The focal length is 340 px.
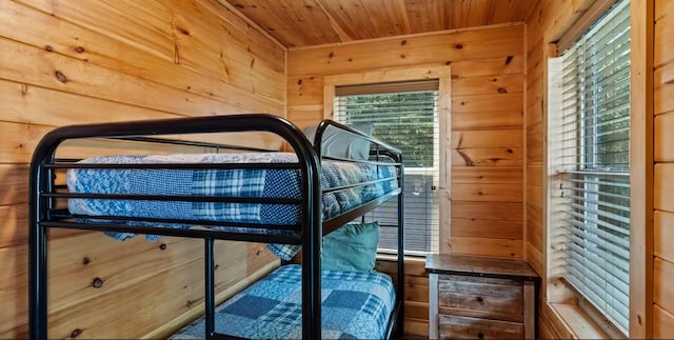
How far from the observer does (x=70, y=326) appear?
122 cm

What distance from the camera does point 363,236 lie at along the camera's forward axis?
90.1 inches

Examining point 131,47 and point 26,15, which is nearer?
point 26,15

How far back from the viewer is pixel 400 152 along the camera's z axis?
233cm

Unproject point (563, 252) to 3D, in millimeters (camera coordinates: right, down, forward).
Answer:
(1151, 416, 1734)

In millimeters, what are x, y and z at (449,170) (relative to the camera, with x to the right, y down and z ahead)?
(770, 0, 2350)

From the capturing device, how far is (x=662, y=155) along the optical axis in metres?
0.88

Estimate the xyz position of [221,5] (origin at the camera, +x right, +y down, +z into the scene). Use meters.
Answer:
(-0.66, -0.95, 1.97)

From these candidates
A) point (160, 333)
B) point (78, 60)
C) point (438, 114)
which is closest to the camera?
point (78, 60)

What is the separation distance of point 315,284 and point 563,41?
5.59 ft

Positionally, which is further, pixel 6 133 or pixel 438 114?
pixel 438 114

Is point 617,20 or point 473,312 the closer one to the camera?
point 617,20

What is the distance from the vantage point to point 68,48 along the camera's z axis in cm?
118

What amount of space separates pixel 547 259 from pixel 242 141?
1856 millimetres

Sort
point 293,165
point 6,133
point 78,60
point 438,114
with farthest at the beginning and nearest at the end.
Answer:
point 438,114 → point 78,60 → point 6,133 → point 293,165

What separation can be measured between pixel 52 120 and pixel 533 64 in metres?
2.36

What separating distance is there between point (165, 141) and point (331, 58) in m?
1.48

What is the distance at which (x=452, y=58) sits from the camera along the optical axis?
236cm

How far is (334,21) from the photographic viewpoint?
2.21m

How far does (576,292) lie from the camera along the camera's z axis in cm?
164

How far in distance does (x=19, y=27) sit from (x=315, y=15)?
1.47m

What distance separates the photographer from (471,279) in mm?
2018

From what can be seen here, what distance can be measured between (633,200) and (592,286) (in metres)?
0.64
